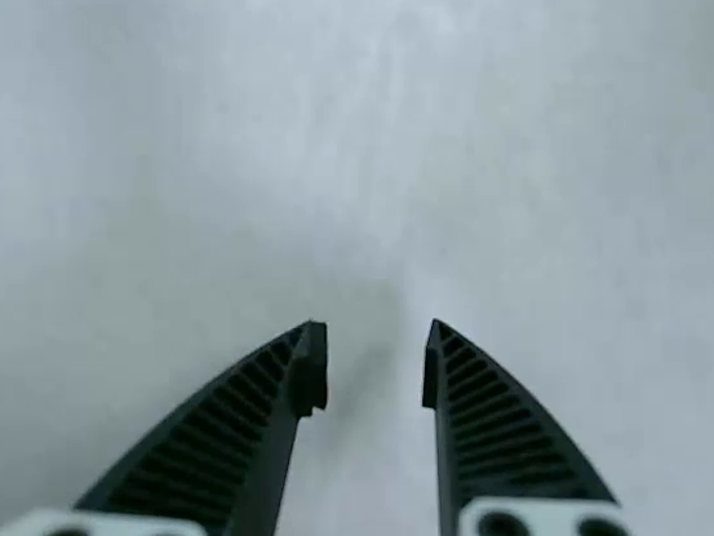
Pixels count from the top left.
Prompt: Could you estimate how far the spot at (594, 71) is from the camera? A rough figure will do. Reply in plain English.
Response: Approximately 14 centimeters.

Prompt: Could you estimate how far the spot at (455, 173) is from the camera? A rough figure will do. Reply in plain English.
Response: Approximately 15 centimeters.

Prompt: Could you estimate how far the spot at (687, 194) is from the camera? A rough figure will do. Reply in plain English.
Response: Approximately 14 centimeters.

Prompt: Could you estimate how far the spot at (122, 446) is from the camera? A rough figure will do. Reply in plain English.
Response: Approximately 16 centimeters.

Prompt: Could you estimate how far the spot at (382, 289) is from the camera? A rough figure will do. Reply in plain English.
Response: Approximately 15 centimeters.

Prompt: Could you estimate how far the spot at (92, 238) is from the camera? A rough figure will do. Reply in plain English.
Response: Approximately 16 centimeters.

